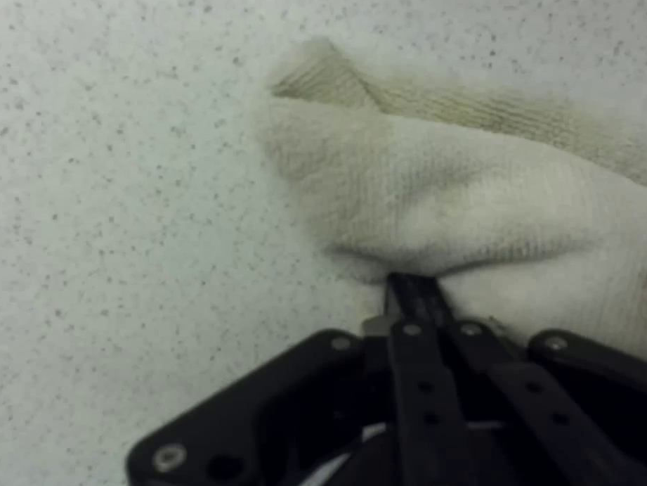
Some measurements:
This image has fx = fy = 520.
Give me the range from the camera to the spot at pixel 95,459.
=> Roughly 7.8 inches
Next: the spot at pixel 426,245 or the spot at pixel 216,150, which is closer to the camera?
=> The spot at pixel 426,245
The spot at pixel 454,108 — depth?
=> Roughly 6.5 inches
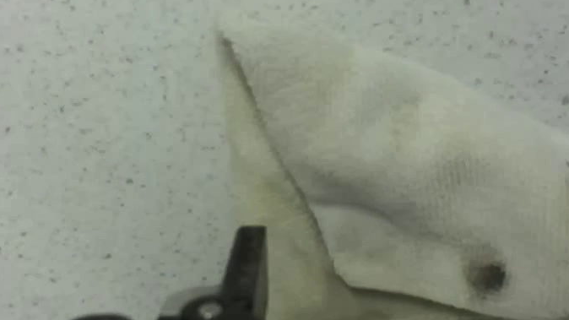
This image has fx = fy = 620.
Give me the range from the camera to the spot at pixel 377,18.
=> Roughly 8.5 inches
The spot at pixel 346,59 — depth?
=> Roughly 8.0 inches
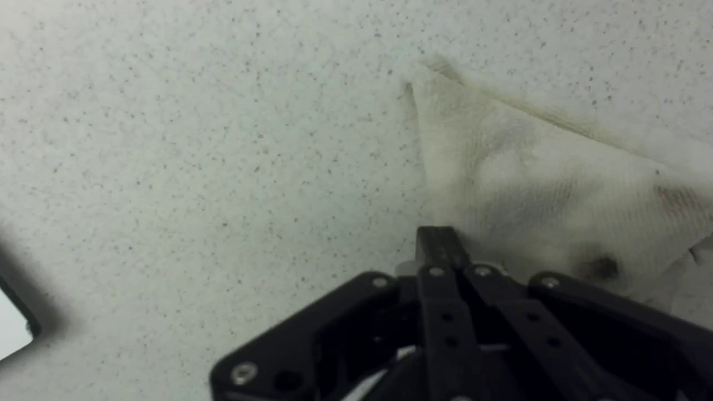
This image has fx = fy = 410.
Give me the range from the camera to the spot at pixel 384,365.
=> Roughly 4.7 inches
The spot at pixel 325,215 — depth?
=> Roughly 8.6 inches
